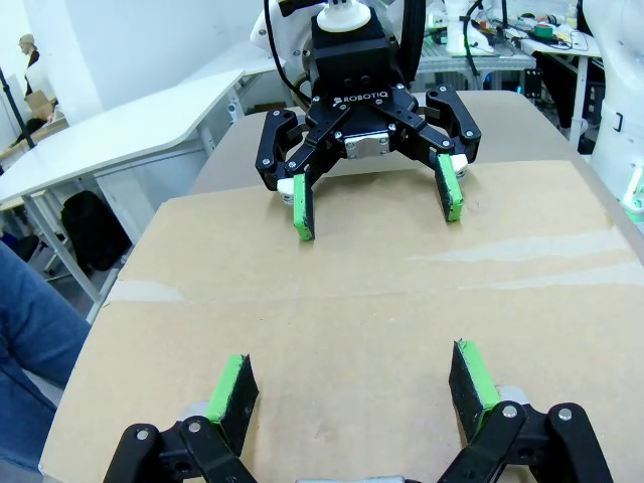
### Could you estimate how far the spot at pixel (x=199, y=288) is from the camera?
0.225 m

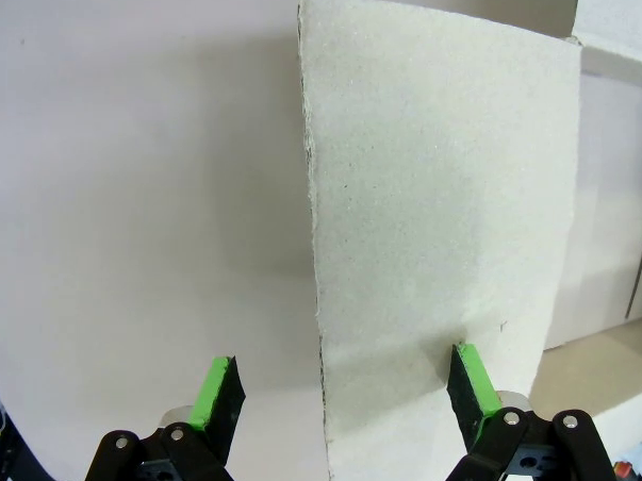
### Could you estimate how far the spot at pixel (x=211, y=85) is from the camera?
0.209 m

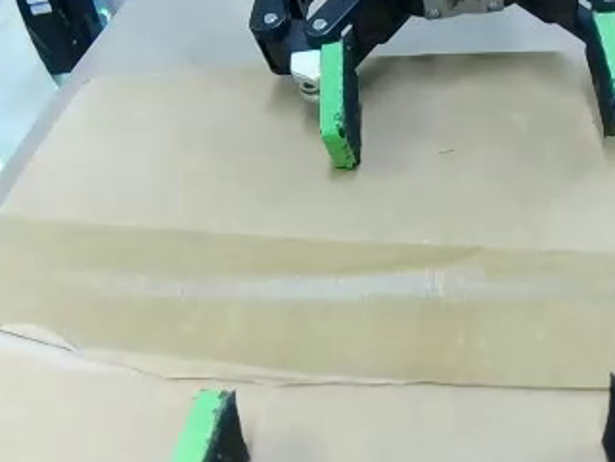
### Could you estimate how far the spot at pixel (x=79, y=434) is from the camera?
0.166 m

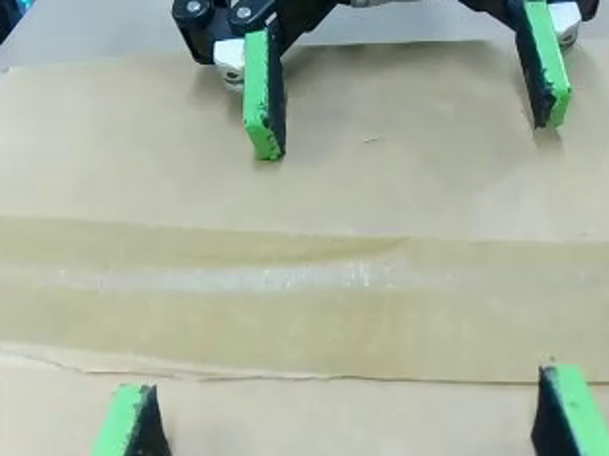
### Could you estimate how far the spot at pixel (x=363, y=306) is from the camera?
0.181 m

